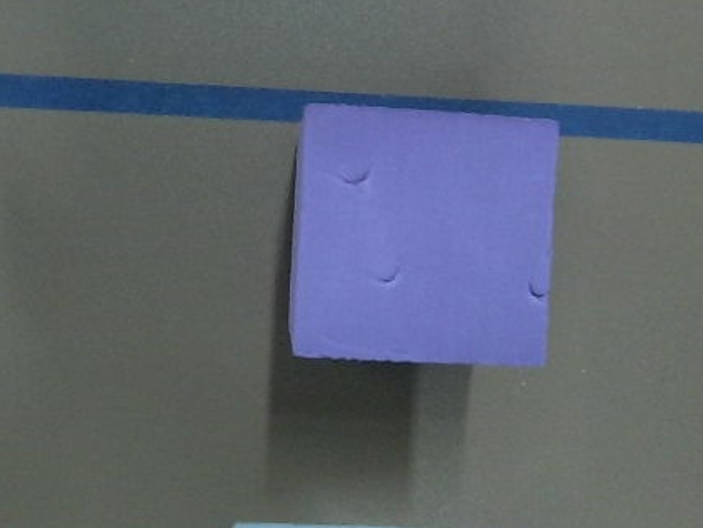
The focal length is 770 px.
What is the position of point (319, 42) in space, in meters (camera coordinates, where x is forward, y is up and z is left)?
(0.238, 0.068, 0.010)

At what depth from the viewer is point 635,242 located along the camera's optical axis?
0.825ft

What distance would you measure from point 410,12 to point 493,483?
0.498ft

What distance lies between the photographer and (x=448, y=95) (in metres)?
0.243

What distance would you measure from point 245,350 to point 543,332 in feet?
0.314

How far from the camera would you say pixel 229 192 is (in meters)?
0.237

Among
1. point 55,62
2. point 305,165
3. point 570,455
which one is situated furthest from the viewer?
point 570,455

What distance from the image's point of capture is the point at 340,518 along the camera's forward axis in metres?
0.244

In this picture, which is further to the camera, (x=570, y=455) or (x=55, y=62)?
(x=570, y=455)

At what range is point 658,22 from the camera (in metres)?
0.250

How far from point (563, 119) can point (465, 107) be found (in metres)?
0.032

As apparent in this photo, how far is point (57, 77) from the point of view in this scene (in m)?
0.231

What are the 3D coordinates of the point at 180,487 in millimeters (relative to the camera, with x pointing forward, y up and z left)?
(238, -70, 54)

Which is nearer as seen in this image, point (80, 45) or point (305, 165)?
point (305, 165)

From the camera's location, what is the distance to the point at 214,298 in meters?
0.238

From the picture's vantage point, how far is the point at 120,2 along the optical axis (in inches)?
9.12

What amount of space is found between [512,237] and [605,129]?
85 mm

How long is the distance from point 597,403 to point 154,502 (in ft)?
0.476

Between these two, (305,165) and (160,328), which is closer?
(305,165)

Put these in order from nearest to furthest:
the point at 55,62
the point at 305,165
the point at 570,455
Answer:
the point at 305,165 → the point at 55,62 → the point at 570,455

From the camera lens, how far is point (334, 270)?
18.1 centimetres

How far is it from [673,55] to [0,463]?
0.248 m

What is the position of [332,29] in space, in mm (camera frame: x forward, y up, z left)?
(238, 73, 6)
